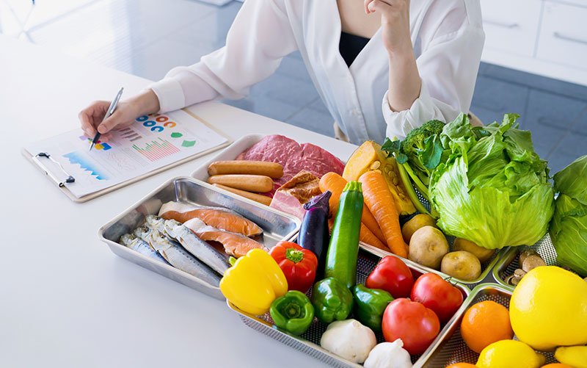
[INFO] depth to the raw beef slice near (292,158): 1.25 m
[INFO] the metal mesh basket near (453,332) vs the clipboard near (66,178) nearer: The metal mesh basket
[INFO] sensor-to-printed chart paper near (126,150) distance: 1.32 m
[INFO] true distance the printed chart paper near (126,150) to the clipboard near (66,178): 0.11 m
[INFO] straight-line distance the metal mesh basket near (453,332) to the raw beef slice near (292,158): 0.39 m
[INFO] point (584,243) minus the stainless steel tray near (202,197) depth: -0.20 m
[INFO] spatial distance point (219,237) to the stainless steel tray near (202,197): 0.12 m
